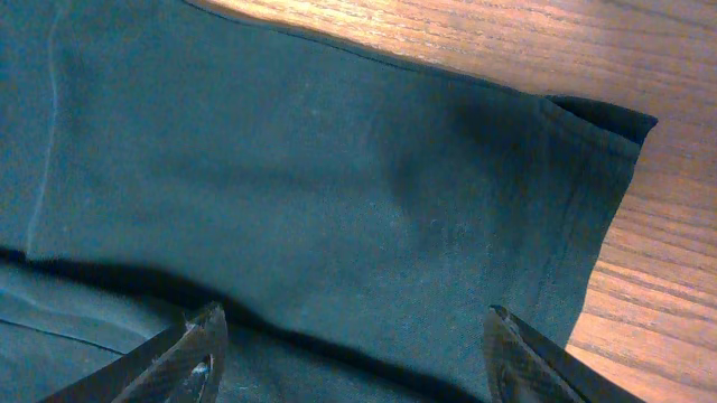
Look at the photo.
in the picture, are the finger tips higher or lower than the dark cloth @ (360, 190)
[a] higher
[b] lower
b
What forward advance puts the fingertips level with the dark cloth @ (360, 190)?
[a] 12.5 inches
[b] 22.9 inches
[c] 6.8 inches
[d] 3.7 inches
d
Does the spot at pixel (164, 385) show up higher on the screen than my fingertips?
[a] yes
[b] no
b
